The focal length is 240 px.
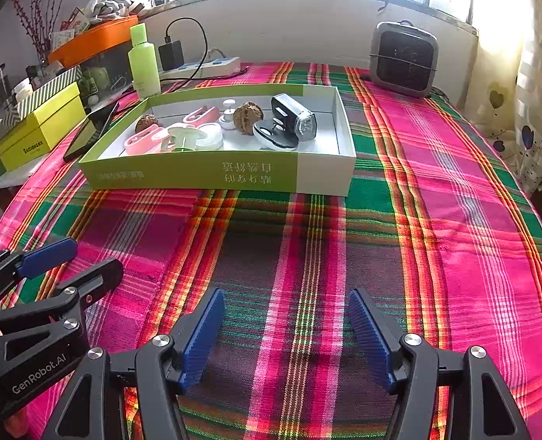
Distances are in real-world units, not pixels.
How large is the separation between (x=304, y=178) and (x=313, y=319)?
91mm

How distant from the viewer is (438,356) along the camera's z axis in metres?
0.06

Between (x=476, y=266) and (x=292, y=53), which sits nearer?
(x=476, y=266)

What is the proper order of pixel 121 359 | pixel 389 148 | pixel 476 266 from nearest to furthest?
1. pixel 121 359
2. pixel 476 266
3. pixel 389 148

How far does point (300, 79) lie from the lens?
367 millimetres

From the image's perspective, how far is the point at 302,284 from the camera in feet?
0.42

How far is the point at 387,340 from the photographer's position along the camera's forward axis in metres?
0.07

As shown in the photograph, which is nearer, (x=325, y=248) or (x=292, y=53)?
(x=325, y=248)

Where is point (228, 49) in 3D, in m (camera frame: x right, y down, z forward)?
(-0.119, -0.460, 0.527)

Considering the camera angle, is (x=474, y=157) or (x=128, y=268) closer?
(x=128, y=268)

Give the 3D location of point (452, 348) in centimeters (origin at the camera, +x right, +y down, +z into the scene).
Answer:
(10.0, 7.0, 9.0)

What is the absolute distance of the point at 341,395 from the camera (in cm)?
8.6

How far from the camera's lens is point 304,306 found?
0.12m

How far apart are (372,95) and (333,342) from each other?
35.8 centimetres

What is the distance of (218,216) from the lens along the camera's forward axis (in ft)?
0.53

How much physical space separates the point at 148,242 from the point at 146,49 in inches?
14.71

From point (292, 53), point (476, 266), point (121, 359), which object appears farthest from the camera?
point (292, 53)

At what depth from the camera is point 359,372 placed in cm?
9.3

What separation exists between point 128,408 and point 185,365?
0.07 metres

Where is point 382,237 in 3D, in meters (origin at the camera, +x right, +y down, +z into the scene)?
(0.072, 0.011, 0.143)

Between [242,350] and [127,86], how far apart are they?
27.95 inches

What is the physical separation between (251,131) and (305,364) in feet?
0.66

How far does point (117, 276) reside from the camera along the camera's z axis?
0.13 meters
